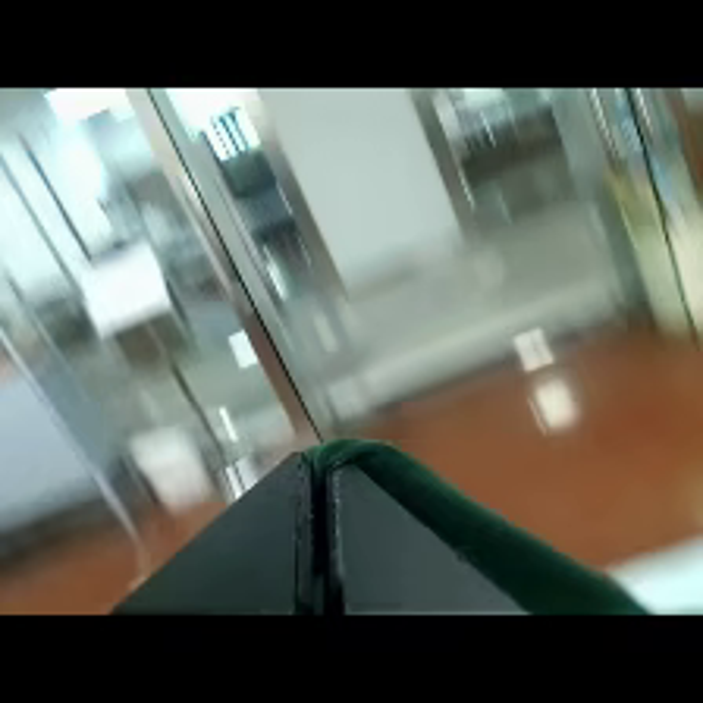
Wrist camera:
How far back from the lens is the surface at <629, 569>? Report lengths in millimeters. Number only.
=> 913
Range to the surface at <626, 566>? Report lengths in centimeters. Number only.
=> 92.2
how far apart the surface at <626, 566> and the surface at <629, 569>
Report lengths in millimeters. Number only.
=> 9
